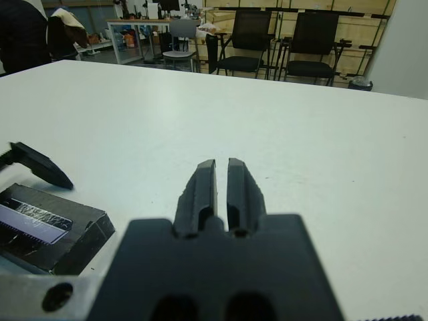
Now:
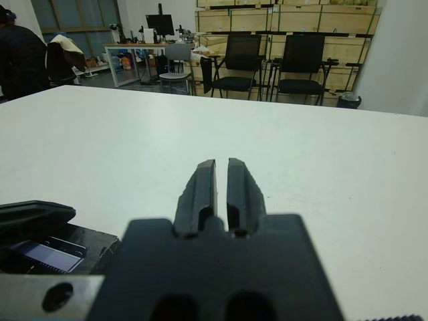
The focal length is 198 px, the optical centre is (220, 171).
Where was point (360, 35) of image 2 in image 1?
[375, 15]
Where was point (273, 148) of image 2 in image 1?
[277, 128]
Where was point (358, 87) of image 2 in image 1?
[371, 71]
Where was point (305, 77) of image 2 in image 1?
[315, 59]
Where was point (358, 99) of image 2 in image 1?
[370, 85]
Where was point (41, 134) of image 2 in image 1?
[40, 109]
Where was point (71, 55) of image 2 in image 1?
[72, 30]
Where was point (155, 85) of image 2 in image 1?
[159, 64]
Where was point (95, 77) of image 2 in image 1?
[97, 54]
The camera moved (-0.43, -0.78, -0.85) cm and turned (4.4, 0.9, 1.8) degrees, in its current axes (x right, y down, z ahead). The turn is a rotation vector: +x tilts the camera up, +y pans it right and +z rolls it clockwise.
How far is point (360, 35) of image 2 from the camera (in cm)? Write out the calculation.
Match in image 1: (375, 15)
Lens distortion: too large to triangulate
Depth ~ 202.5 cm
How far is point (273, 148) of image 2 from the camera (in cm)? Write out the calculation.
Match in image 1: (277, 128)
Lens distortion: small
With the camera's turn undone = (277, 128) rotated by (-4.4, -0.9, -1.8) degrees = (272, 142)
Parallax in y = 142 - 148 = -6 px, too small to triangulate
Depth ~ 35.4 cm
